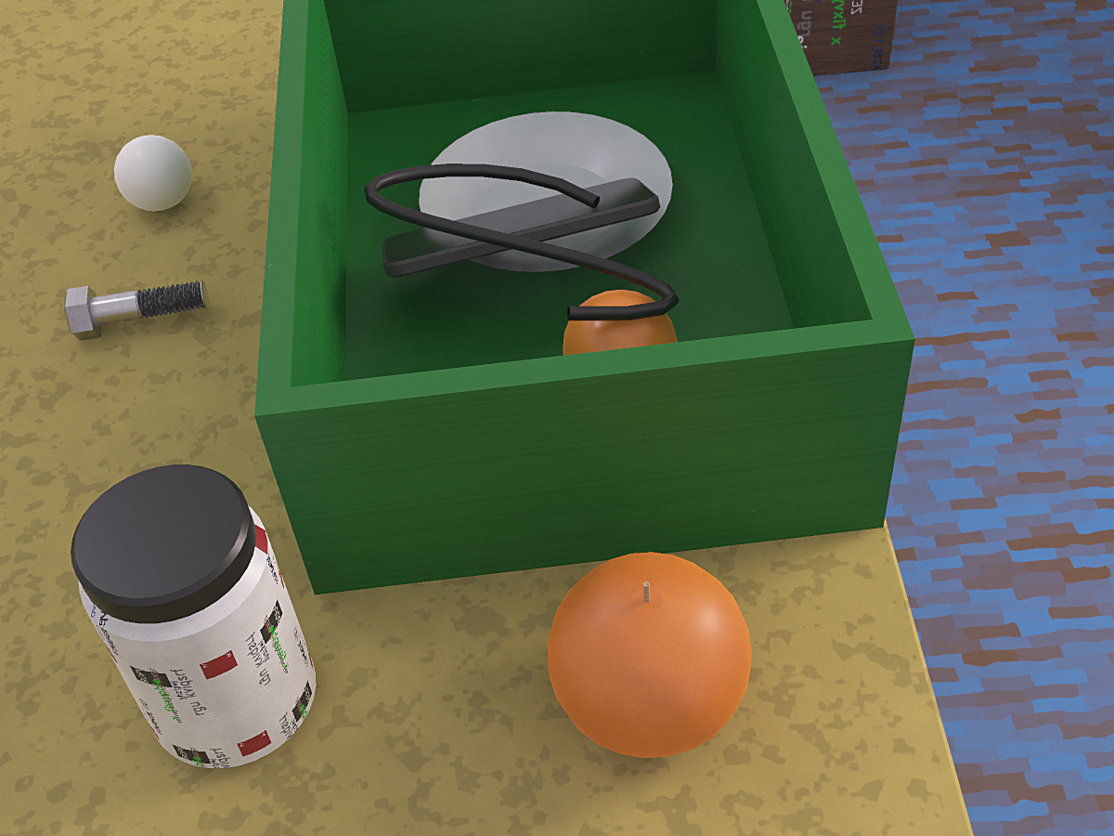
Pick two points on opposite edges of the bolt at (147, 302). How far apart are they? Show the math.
True size ≈ 7.5 cm
Endpoints: (65, 316), (207, 292)
Size in the image = √((207 − 65)² + (316 − 292)²) = 144 px
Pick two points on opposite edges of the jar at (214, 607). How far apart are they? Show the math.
True size ≈ 6.8 cm
Endpoints: (113, 658), (280, 574)
Size in the image = √((280 − 113)² + (658 − 574)²) = 187 px
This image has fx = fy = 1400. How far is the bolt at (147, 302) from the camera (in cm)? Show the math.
Depth = focal length × true size / size in the image = 1400 × 7.5 / 144 = 72.9 cm
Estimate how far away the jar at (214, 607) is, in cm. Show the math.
Depth = focal length × true size / size in the image = 1400 × 6.8 / 187 = 50.9 cm
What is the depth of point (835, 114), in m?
2.070
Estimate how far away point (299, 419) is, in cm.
54.8
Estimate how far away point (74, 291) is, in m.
0.747
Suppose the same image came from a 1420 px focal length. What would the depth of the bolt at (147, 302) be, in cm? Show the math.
Depth = focal length × true size / size in the image = 1420 × 7.5 / 144 = 74.0 cm
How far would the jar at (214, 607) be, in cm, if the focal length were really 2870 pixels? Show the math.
Depth = focal length × true size / size in the image = 2870 × 6.8 / 187 = 104.4 cm
